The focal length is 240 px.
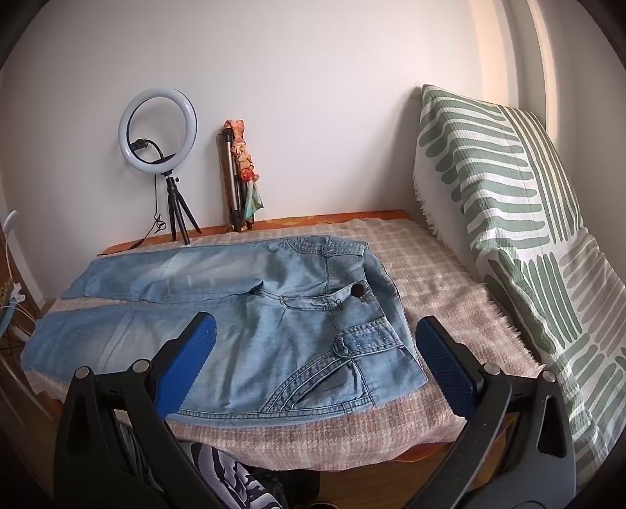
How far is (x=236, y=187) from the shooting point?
24.80 inches

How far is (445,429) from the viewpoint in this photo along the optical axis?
194 mm

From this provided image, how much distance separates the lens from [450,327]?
0.317 meters

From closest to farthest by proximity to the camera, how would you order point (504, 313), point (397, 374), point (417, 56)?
point (397, 374), point (504, 313), point (417, 56)

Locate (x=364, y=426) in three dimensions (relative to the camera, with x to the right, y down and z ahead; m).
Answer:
(0.057, 0.201, 0.212)

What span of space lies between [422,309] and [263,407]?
0.289m

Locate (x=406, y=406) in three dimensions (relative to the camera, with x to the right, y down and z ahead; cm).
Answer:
(11.0, 18.9, 22.7)

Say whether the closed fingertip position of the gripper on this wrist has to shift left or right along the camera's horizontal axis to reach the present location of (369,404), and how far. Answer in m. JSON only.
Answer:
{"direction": "right", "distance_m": 0.061}

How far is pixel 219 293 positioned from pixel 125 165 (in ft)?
2.032

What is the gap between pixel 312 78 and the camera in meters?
0.546

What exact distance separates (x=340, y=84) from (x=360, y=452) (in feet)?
2.541

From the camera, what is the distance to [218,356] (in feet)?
1.039

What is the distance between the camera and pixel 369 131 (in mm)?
635

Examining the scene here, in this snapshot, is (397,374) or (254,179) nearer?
(397,374)

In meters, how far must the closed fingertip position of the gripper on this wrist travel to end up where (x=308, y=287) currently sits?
0.311

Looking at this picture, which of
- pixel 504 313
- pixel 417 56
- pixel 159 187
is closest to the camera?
pixel 504 313

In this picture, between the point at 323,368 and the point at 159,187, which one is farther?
the point at 159,187

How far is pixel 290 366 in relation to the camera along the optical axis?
29.1cm

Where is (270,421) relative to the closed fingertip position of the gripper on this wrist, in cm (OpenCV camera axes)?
(-5.0, 15.8, 8.7)

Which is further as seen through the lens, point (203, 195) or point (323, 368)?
point (203, 195)

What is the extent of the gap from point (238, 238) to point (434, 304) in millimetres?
517

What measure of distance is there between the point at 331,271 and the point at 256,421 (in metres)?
0.308

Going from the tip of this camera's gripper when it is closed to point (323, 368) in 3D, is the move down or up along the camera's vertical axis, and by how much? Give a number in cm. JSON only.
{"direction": "down", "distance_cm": 11.4}

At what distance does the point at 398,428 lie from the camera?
0.204 meters

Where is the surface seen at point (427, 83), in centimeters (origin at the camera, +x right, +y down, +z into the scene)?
(34.8, -50.3, 55.2)

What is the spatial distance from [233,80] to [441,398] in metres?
0.816

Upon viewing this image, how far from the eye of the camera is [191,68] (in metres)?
0.483
